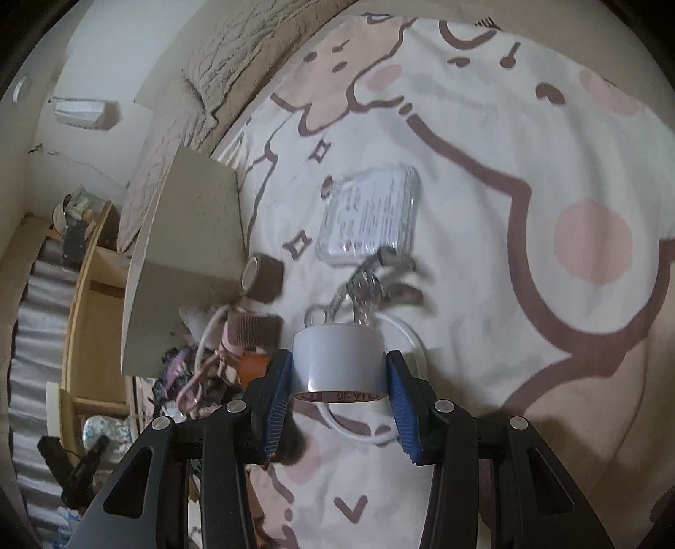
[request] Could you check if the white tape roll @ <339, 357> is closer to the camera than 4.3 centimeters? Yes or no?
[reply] no
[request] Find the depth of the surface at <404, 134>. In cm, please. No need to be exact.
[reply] about 17 centimeters
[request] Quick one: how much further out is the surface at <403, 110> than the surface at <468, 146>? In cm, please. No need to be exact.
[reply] about 4 centimeters
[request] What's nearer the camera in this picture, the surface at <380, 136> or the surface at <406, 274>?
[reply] the surface at <406, 274>
